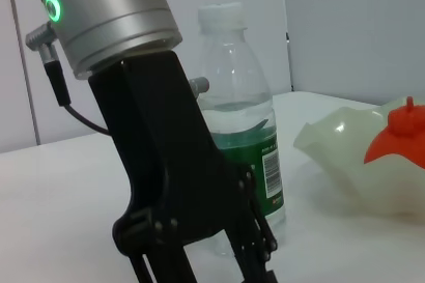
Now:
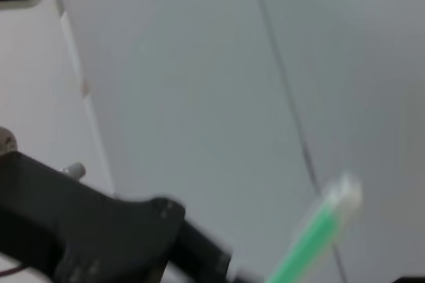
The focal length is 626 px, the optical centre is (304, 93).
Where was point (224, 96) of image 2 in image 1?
out of view
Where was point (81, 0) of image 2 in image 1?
out of view
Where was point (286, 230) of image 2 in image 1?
out of view
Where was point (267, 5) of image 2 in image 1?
out of view
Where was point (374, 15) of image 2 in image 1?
out of view
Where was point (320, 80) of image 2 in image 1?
out of view
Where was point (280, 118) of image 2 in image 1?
out of view
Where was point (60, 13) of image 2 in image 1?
out of view
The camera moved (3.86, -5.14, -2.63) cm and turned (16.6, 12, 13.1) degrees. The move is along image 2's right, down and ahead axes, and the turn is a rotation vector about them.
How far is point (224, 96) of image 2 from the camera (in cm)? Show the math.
Match in image 1: out of view, so can't triangulate
Depth ~ 85.6 cm
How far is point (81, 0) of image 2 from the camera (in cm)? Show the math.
Match in image 1: out of view, so can't triangulate
Depth ~ 101.3 cm
